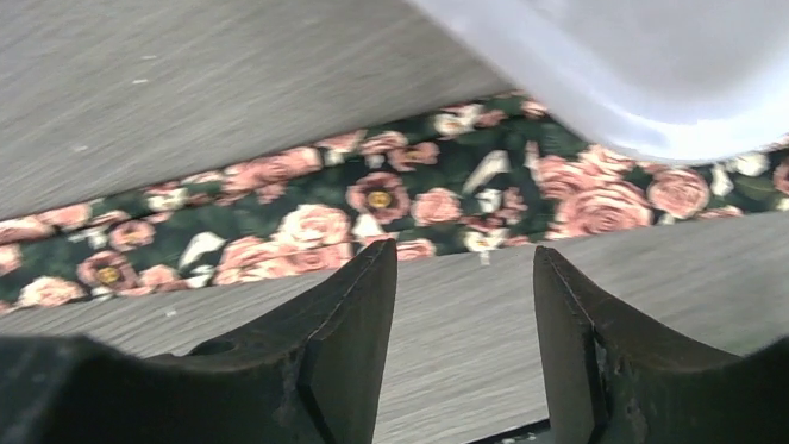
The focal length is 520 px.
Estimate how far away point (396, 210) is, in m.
0.219
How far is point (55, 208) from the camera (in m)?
0.237
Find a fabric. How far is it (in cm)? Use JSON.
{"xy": [470, 177], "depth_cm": 21.1}
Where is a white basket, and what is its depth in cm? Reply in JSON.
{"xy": [688, 26], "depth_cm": 13.0}
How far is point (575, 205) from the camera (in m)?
0.215
